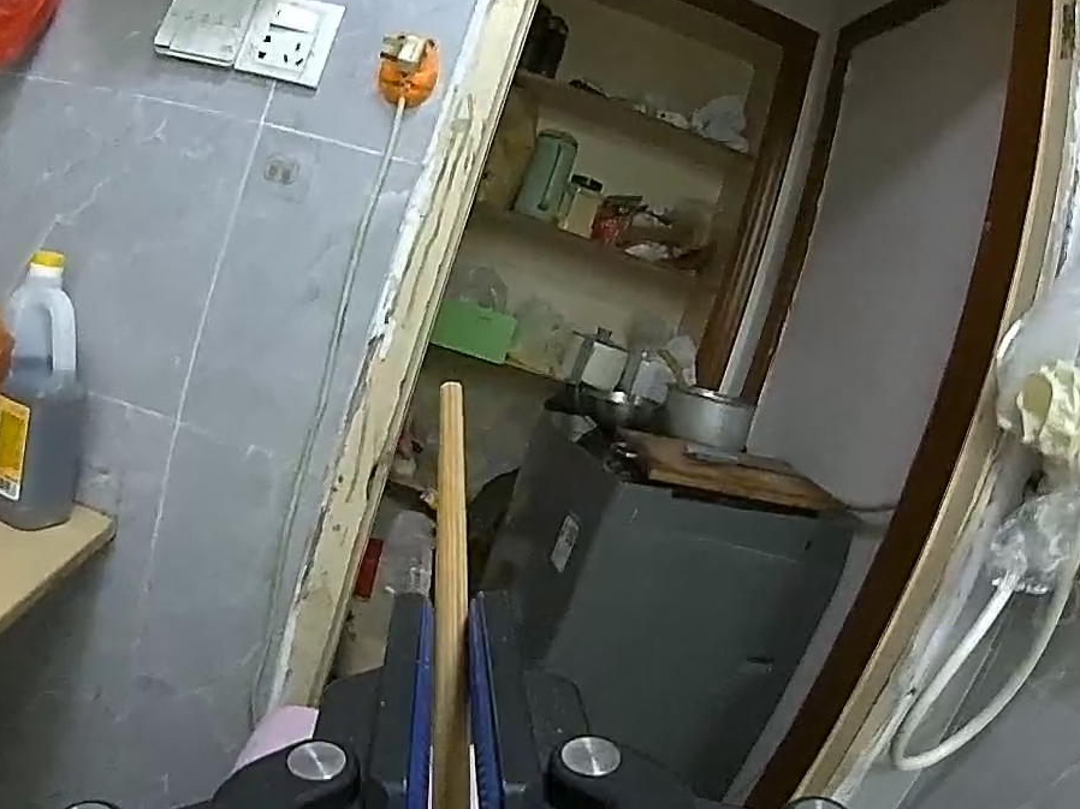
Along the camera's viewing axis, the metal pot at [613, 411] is 1.420 metres out.
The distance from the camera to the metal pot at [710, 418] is 1.365 metres.
